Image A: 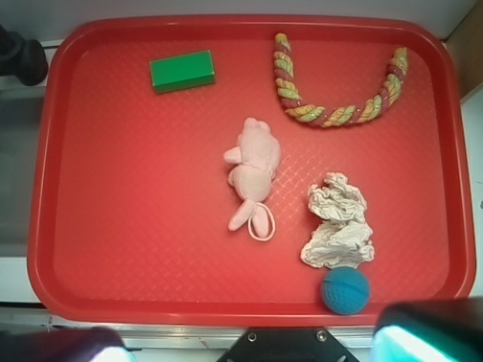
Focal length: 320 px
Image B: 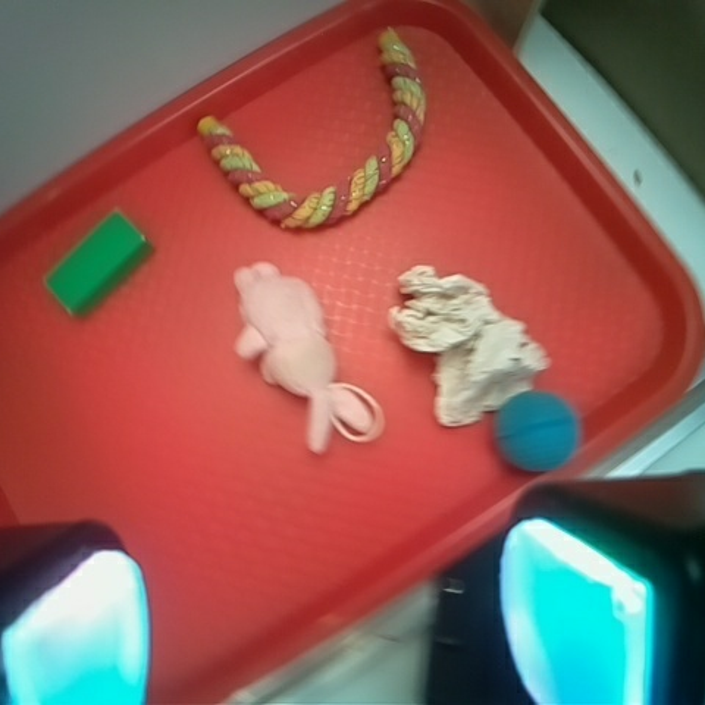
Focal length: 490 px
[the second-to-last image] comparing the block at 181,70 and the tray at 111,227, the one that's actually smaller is the block.
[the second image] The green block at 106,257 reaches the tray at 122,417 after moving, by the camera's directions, 1.0 centimetres right, 9.1 centimetres down and 0.1 centimetres back.
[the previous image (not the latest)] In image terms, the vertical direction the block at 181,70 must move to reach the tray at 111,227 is down.
